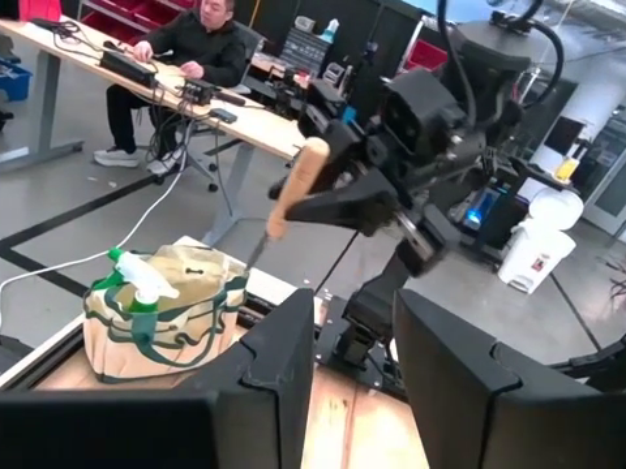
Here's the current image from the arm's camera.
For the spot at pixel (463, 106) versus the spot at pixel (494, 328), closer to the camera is the spot at pixel (463, 106).
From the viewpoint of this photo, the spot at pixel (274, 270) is 8.4 ft away.
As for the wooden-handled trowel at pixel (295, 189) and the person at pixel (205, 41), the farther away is the person.
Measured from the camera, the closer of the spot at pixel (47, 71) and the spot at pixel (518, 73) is the spot at pixel (518, 73).
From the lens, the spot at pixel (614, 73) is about 15.9 ft away.
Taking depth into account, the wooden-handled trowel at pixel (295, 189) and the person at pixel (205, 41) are 7.8 ft apart.
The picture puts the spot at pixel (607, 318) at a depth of 13.3 ft.
